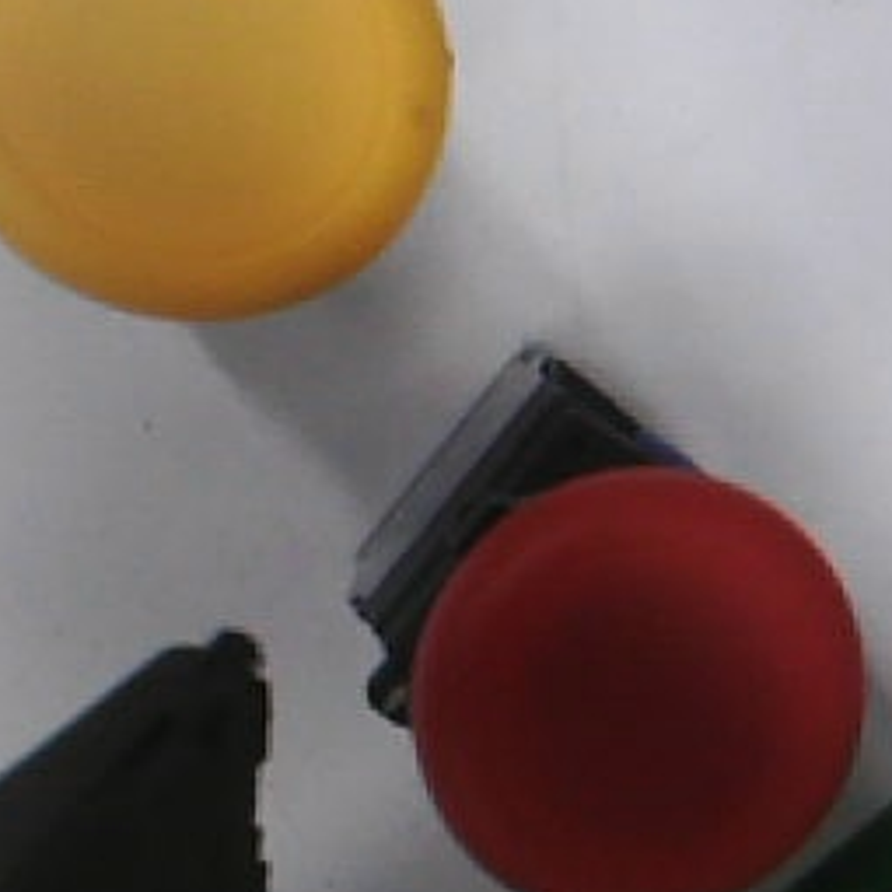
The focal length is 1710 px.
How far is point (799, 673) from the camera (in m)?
0.145
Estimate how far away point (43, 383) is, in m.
0.201
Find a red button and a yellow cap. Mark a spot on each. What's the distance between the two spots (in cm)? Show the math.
Red button: at (641, 652), depth ≈ 14.2 cm
Yellow cap: at (183, 54), depth ≈ 12.9 cm
Difference across the image ≈ 5.8 cm
Depth difference = 14.2 - 12.9 = 1.3 cm
Distance = sqrt(difference across the image^2 + depth difference^2) = sqrt(5.8^2 + 1.3^2) = 5.9 cm
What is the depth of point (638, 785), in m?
0.143
